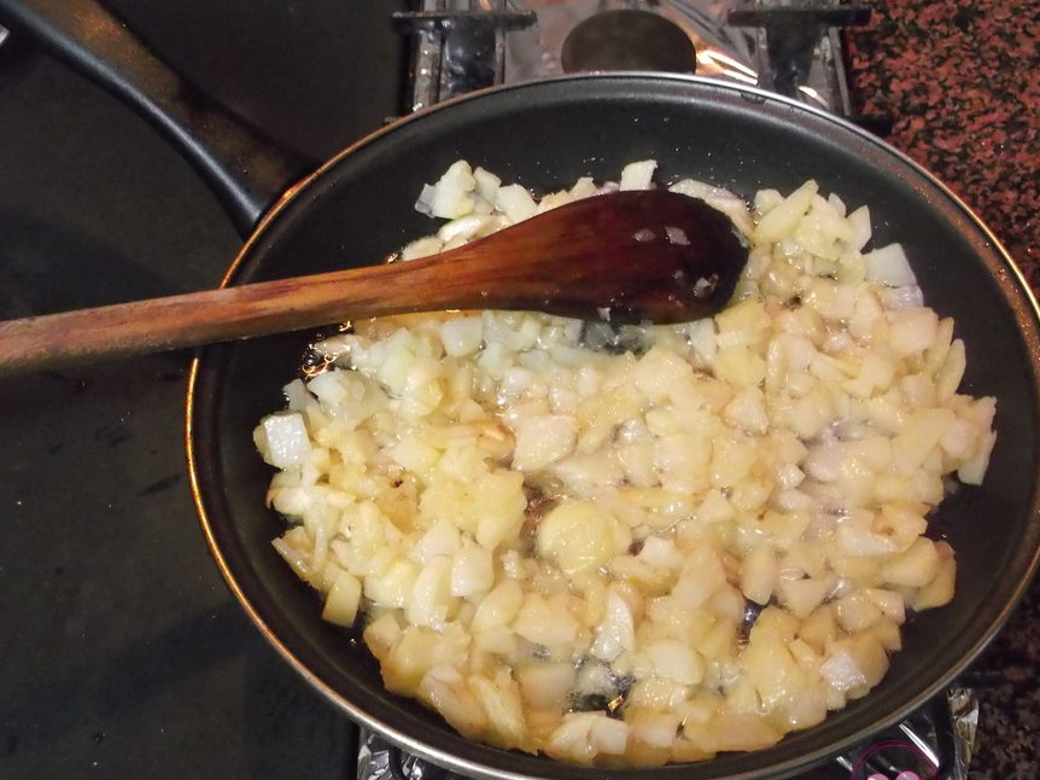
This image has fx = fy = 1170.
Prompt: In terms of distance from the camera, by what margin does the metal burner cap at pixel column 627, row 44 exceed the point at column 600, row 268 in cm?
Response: 8.6 cm.

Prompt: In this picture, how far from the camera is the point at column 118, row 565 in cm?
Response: 39.8 cm.

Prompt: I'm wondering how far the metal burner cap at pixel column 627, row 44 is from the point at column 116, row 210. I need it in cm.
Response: 21.6 cm.

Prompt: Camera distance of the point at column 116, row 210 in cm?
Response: 47.1 cm.

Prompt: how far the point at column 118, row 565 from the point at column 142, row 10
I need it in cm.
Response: 26.3 cm.

